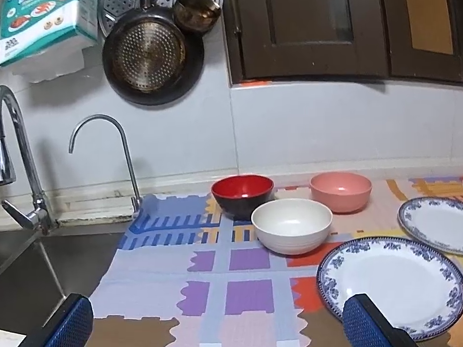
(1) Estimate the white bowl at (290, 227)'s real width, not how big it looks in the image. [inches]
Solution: I'd estimate 4.6 in.
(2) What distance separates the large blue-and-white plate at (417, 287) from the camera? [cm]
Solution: Maybe 32.0 cm.
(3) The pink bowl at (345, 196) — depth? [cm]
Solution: Looks like 48.9 cm.
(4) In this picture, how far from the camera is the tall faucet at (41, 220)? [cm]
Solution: Its depth is about 62.3 cm.
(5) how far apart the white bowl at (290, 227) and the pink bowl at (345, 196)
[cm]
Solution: Just about 11.2 cm.
